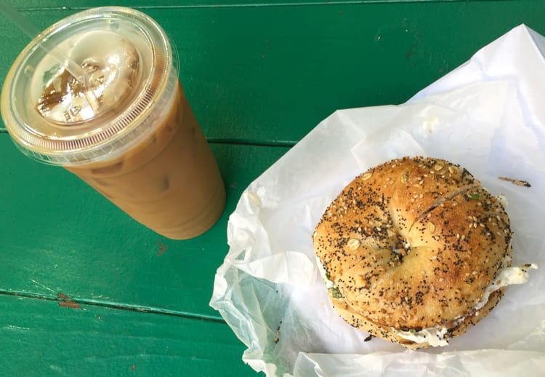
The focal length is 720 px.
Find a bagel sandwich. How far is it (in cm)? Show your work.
Position in the image: (415, 251)
Endpoints: (315, 249), (535, 266)
Span in pixels = √((535 − 315)² + (266 − 249)²) = 221 px
Physical span ≈ 12.5 cm
Depth = focal length × physical span / span in pixels = 720 × 12.5 / 221 = 40.7 cm
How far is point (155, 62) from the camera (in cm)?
40.1
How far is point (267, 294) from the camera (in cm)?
46.6
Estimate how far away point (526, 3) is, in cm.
52.2
